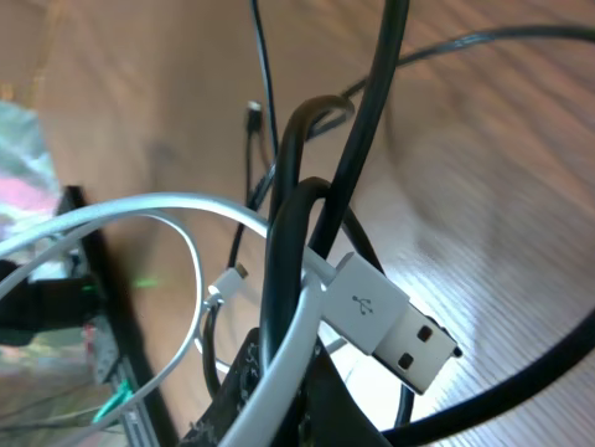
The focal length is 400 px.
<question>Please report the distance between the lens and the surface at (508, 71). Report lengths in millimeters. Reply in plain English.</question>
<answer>The surface at (508, 71) lies at roughly 220 mm from the camera.</answer>
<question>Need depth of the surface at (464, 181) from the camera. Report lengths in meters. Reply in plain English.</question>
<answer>From the viewpoint of this photo, the surface at (464, 181) is 0.232 m away.</answer>
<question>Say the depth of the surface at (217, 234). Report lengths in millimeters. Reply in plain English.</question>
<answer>The range from the camera to the surface at (217, 234) is 373 mm.</answer>
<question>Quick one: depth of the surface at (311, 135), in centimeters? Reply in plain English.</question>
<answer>The range from the camera to the surface at (311, 135) is 30.4 cm.</answer>
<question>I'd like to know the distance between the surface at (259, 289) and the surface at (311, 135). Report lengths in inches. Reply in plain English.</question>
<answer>Going straight from the surface at (259, 289) to the surface at (311, 135) covers 5.1 in.</answer>
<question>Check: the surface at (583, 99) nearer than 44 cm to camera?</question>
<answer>Yes.</answer>
